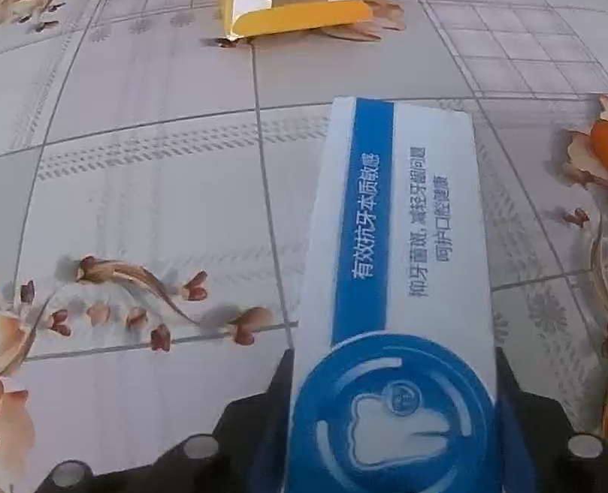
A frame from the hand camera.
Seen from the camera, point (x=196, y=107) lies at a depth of 7.5 inches.
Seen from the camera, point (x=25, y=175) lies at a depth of 6.8 inches.
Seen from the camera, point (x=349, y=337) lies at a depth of 4.0 inches.
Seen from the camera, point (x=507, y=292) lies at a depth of 5.7 inches.
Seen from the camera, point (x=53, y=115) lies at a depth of 7.6 inches.
